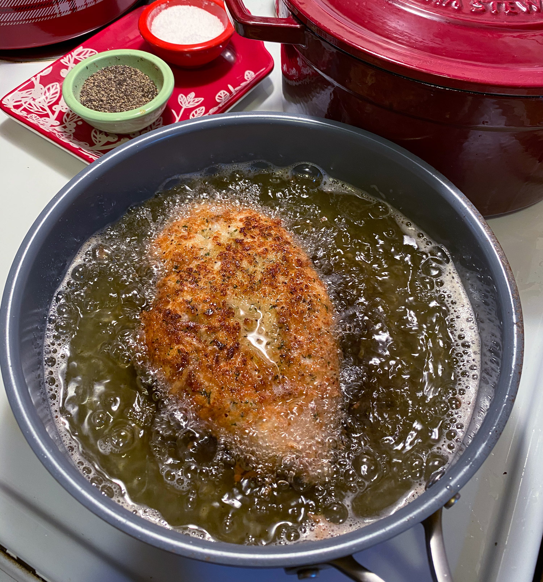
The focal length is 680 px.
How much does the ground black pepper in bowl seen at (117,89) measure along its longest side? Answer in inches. 2.0 inches.
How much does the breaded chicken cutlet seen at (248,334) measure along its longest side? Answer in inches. 6.2 inches.
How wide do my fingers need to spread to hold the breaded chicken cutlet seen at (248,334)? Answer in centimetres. 9.8 centimetres.
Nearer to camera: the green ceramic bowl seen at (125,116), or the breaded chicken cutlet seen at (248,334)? The breaded chicken cutlet.
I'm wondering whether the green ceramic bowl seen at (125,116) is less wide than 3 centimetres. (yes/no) No.
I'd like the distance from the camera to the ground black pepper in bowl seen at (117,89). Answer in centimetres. 44.4 centimetres.
